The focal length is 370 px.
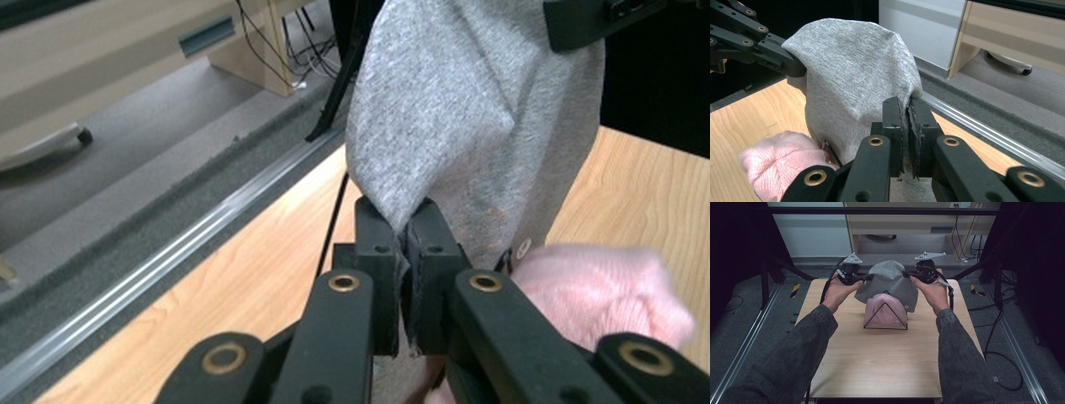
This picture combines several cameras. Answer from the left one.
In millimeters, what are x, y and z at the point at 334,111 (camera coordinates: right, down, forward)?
(-78, -342, 1414)

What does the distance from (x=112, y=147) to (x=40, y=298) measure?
646mm

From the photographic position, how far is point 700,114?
3.619 feet

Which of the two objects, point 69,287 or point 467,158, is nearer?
point 467,158

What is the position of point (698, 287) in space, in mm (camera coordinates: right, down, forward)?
(303, 75, 326)

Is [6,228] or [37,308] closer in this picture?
[37,308]

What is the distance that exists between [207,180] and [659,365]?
1.380 meters

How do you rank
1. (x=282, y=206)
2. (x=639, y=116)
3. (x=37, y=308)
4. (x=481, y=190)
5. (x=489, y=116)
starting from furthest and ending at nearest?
1. (x=639, y=116)
2. (x=37, y=308)
3. (x=282, y=206)
4. (x=481, y=190)
5. (x=489, y=116)

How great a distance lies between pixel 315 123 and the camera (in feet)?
4.909

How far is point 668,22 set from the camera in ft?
3.292

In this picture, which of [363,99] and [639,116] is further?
[639,116]

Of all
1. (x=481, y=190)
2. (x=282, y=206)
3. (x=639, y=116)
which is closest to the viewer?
(x=481, y=190)

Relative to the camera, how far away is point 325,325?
0.202 feet

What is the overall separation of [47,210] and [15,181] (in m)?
0.256

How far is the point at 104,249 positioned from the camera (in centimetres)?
113.5

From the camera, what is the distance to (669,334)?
0.112 m

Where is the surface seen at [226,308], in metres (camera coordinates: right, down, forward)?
(-0.120, 0.099, 0.348)

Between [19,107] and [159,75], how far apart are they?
371 mm

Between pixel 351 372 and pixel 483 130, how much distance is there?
9.7cm

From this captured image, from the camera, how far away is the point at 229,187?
1.283 m

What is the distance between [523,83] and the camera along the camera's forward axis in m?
0.137

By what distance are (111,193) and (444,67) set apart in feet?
4.849

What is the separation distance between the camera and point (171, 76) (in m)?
1.812
